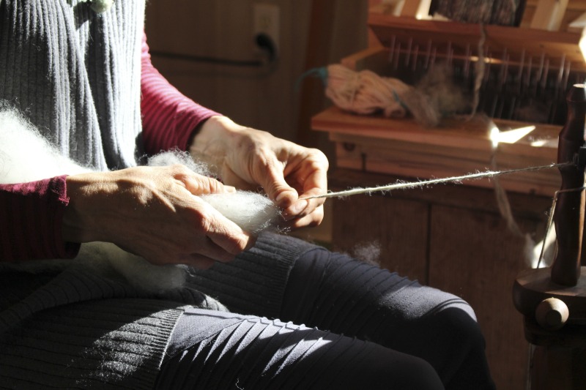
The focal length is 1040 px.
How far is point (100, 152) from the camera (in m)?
1.45
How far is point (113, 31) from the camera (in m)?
1.44
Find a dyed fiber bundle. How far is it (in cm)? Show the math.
Pixel: (376, 95)
Opposite edges: (324, 80), (439, 115)
Apparent size = √((439 - 324)² + (115 - 80)²) = 120 px
Actual size ≈ 21.6 cm
Depth = focal length · actual size / apparent size = 1040 · 21.6 / 120 = 187.2 cm
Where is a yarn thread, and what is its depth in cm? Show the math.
Pixel: (435, 182)
Opposite edges: (301, 197), (571, 162)
Apparent size = √((571 - 301)² + (197 - 162)²) = 272 px
Actual size ≈ 35.4 cm
Depth = focal length · actual size / apparent size = 1040 · 35.4 / 272 = 135.4 cm
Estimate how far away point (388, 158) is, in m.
1.85
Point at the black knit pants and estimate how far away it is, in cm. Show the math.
Pixel: (333, 336)
Opposite edges: (169, 347), (477, 330)
Apparent size = √((477 - 169)² + (347 - 330)²) = 308 px
Actual size ≈ 38.6 cm
Depth = focal length · actual size / apparent size = 1040 · 38.6 / 308 = 130.3 cm
